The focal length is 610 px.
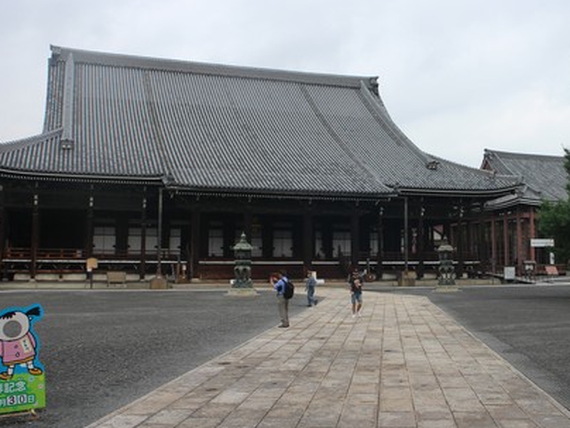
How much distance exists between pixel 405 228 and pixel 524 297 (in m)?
11.2

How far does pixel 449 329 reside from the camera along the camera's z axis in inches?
501

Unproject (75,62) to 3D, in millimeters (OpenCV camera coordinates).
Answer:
(-13168, -9522, 39316)

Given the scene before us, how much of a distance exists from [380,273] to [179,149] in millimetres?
13267

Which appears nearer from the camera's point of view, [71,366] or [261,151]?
[71,366]

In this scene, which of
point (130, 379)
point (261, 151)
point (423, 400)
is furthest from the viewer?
point (261, 151)

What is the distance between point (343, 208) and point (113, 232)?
12.5 metres

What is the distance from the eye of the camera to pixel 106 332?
12.6m

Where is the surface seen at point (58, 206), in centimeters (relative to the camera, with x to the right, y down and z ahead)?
(-1109, -35, 3068)

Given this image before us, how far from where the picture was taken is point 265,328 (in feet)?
43.5

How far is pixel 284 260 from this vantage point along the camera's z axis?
3373 centimetres

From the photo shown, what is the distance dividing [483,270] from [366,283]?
889cm

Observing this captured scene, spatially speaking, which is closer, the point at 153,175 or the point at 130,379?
the point at 130,379

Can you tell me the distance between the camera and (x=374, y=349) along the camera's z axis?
10011 millimetres

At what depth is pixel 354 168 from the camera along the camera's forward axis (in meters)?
34.8

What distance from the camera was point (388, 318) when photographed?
1527 centimetres

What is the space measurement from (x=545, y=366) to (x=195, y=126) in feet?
102

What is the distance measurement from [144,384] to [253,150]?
28818mm

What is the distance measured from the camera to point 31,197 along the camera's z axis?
30.2m

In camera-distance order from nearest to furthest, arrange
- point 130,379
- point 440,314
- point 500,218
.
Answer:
point 130,379 → point 440,314 → point 500,218

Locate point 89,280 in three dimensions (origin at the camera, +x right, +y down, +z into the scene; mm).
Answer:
(-9316, 3174, 29754)

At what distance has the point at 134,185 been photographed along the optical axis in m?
30.8
